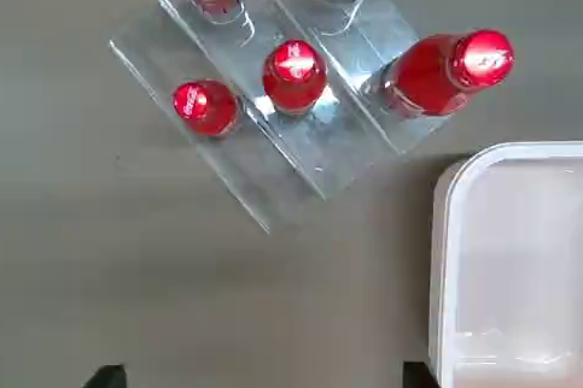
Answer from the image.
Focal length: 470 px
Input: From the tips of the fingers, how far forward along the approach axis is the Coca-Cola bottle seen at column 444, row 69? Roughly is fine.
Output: The Coca-Cola bottle seen at column 444, row 69: 11 cm.
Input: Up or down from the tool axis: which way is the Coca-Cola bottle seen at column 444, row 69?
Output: Go up.
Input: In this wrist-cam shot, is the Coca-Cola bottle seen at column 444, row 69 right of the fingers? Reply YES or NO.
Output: YES
